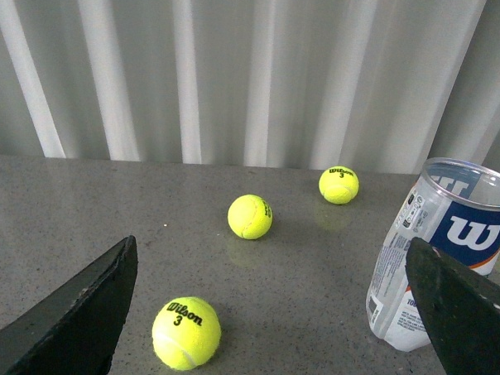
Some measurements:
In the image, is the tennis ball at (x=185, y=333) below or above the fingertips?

Below.

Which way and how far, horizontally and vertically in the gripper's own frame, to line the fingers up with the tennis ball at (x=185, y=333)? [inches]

2.3 in left; 8.1 in down.

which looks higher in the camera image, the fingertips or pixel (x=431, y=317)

The fingertips.

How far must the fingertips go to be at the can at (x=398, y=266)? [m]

0.276 m.

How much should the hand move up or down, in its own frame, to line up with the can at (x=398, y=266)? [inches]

6.5 in down.

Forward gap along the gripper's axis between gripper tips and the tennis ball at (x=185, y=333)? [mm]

118 mm.

